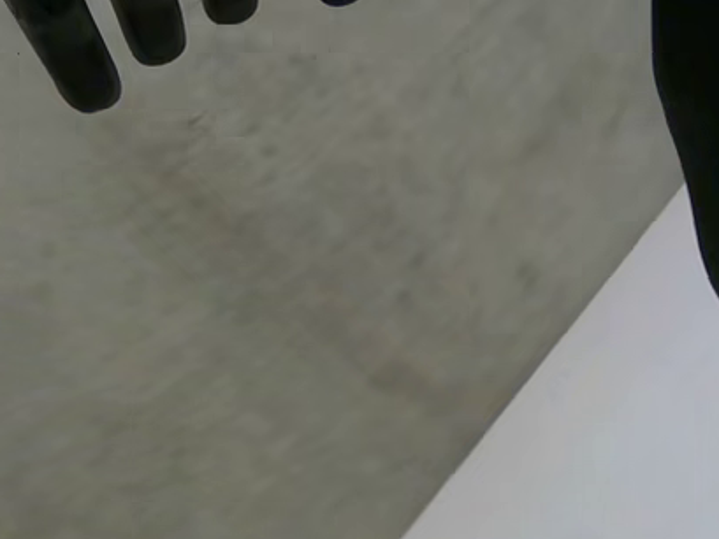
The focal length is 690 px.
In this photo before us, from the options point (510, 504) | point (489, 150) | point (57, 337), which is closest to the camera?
point (510, 504)

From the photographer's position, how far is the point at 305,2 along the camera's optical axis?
0.72 metres

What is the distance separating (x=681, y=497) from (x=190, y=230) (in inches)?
18.62

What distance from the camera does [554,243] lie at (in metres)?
0.74

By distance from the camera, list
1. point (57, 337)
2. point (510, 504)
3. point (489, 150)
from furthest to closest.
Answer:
point (489, 150), point (57, 337), point (510, 504)

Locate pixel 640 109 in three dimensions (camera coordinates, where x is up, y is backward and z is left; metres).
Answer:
(0.185, -0.793, -0.326)

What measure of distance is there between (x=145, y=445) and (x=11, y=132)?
1.043 ft

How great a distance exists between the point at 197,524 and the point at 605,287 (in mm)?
475

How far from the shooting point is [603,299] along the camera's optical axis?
0.71 metres

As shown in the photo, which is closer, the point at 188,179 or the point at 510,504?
the point at 510,504

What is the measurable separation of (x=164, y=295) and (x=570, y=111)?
0.48 m

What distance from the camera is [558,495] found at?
0.48m

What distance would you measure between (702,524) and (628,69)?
1.953 feet

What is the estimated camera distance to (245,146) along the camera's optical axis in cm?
68.8

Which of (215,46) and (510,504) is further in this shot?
(215,46)

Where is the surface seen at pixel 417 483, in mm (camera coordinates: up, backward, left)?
(-208, -674, -56)

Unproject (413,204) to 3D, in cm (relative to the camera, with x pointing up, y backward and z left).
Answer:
(6.8, -71.6, -5.7)

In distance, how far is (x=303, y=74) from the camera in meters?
0.71

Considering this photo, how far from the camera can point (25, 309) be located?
622mm

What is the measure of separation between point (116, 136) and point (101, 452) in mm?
296

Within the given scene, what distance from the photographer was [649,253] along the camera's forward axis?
2.308 ft

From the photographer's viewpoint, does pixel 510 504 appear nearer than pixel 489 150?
Yes

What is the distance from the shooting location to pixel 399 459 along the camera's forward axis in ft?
2.21
